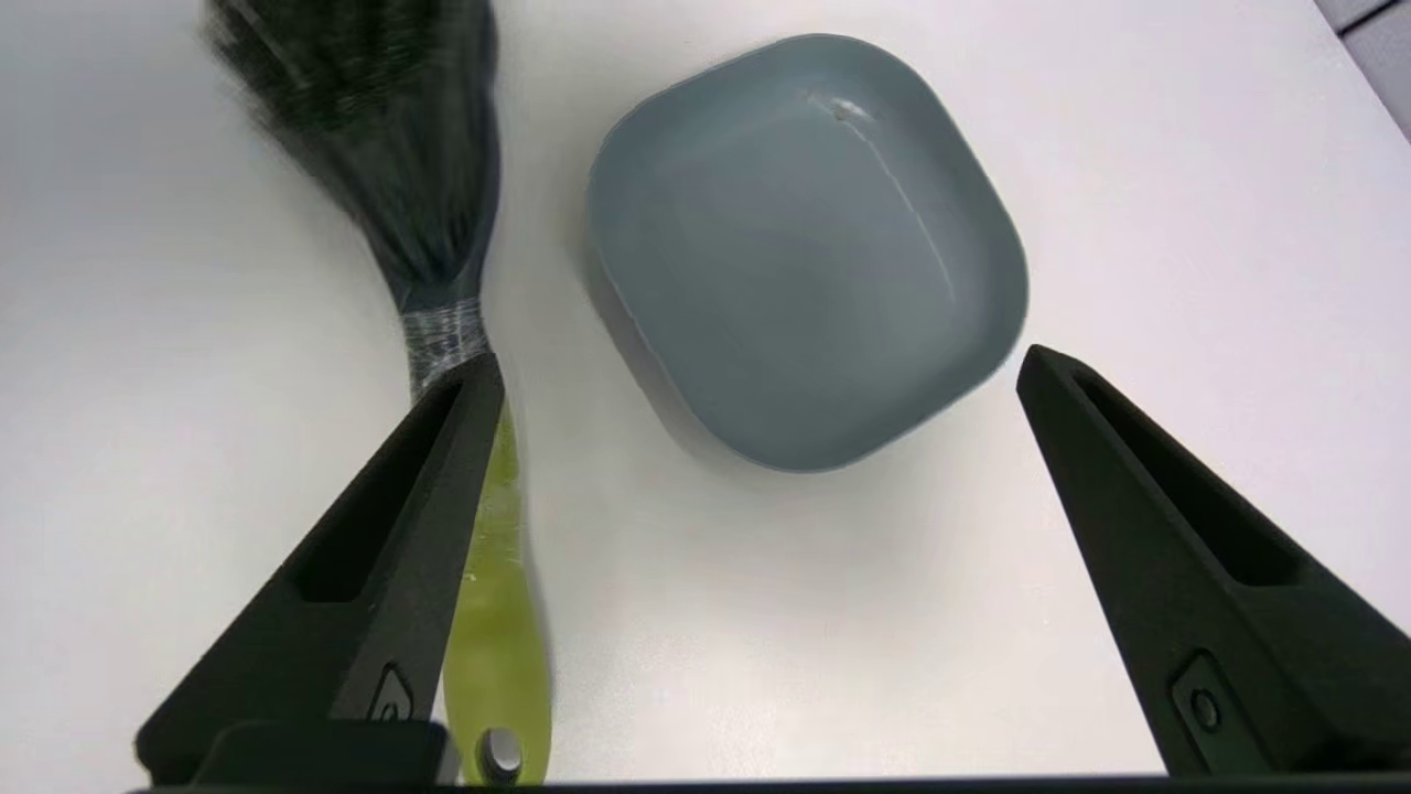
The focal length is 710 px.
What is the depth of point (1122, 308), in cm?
28.9
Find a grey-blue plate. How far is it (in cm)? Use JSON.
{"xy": [806, 240], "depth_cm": 25.5}
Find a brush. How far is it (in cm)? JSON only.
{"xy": [375, 141], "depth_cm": 19.8}
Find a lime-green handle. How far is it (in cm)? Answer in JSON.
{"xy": [497, 663], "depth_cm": 19.2}
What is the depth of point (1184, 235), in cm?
30.2
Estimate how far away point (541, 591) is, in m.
0.222
